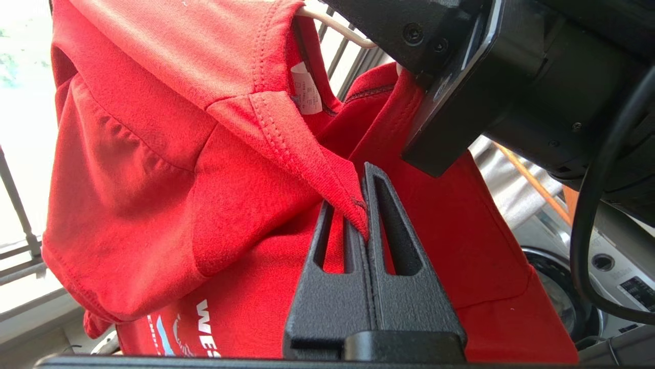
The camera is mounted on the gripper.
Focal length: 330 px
How far apart are the spot at pixel (493, 249) and the spot at pixel (509, 162) in real space, point to point, in m? Digits only.
0.274
How far apart are the spot at pixel (446, 208) and the spot at pixel (518, 172) in real space, point to point, in m? Digits only.
0.293
How far apart are the spot at pixel (502, 165) and the spot at pixel (502, 244) in real space, point to point, in m? Digits only.
0.274
For this image, is the camera closer to the spot at pixel (518, 172) or not, when compared with the spot at pixel (381, 129)?
no
i need the depth for the spot at pixel (502, 244)
I need it in m. Digits only.
0.184
Camera-to-spot at pixel (446, 208) range, in m? Digits only.
0.178
I'm trying to figure out how much farther back the spot at pixel (509, 162) is than the spot at pixel (493, 249). Any idea, in m? Digits only.
0.229
Along the viewing direction, how far away is the spot at pixel (502, 165), in m? Digits only.
0.421
